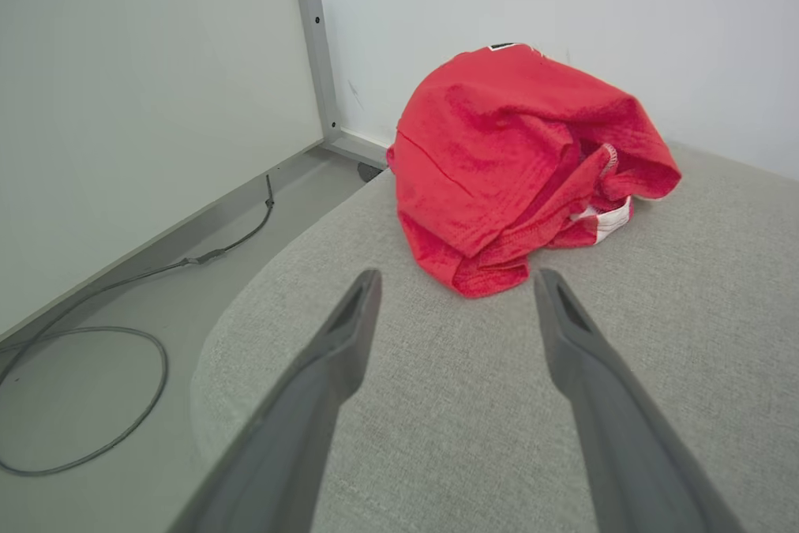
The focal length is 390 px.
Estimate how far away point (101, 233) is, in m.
0.60
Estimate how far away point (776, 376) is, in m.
0.22
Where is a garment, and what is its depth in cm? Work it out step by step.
Pixel: (526, 153)
Opposite edges: (398, 217), (628, 94)
Apparent size = √((628 − 398)² + (217 − 94)²) = 261 px
Real size ≈ 18.1 cm
Distance from the camera = focal length × real size ÷ apparent size = 390 × 18.1 ÷ 261 = 27.0 cm
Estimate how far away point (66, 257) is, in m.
0.57
